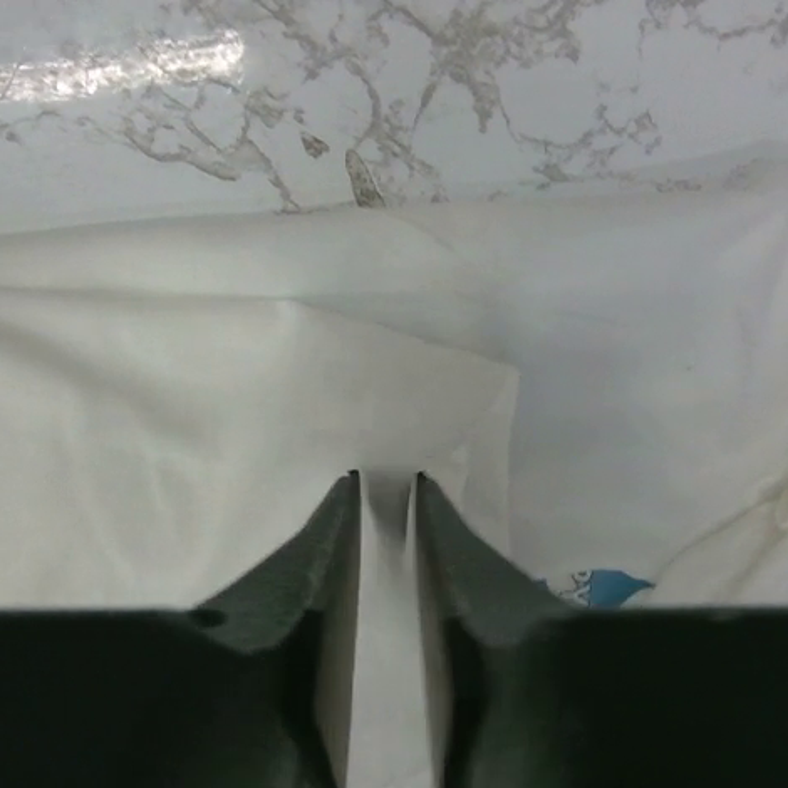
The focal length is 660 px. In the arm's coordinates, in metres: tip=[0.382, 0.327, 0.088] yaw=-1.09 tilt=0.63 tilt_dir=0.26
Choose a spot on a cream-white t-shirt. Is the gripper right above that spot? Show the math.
Cream-white t-shirt: at (200, 386)
Going straight down, the gripper lands at: (362, 433)
Error right in the picture ≈ -0.047 m
Error up in the picture ≈ 0.013 m
Picture right, in the arm's axes = (cos(yaw), sin(yaw)) = (cos(-1.09), sin(-1.09)) = (0.462, -0.887)
Picture up, in the arm's axes = (-sin(yaw), cos(yaw)) = (0.887, 0.462)
Move = error right × picture right + error up × picture up = -0.047 × (0.462, -0.887) + 0.013 × (0.887, 0.462) = (-0.010, 0.048) m
Target = tip + move = (0.382, 0.327) + (-0.010, 0.048) = (0.372, 0.375) m
Distance to move = √((-0.010)² + 0.048²) = 0.049 m
Lined up (within 0.02 m)? 0.049 ≥ 0.02, so no
